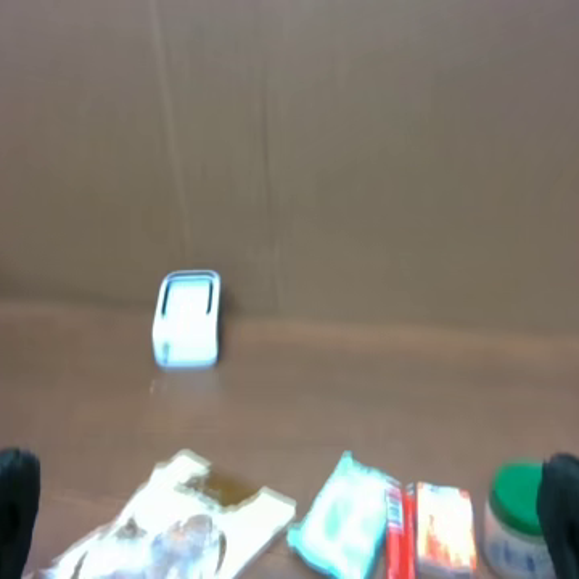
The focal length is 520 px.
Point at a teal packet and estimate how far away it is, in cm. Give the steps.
Position in the image: (336, 537)
Edge pixels: (316, 497), (380, 543)
Span in pixels = sqrt((380 - 316)^2 + (543 - 497)^2) = 79 px
Actual span: about 7.0 cm
Depth = focal length * actual span / span in pixels = 520 * 7.0 / 79 = 46.1 cm
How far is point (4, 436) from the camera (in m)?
0.65
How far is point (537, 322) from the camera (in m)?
0.77
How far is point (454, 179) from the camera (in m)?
0.69
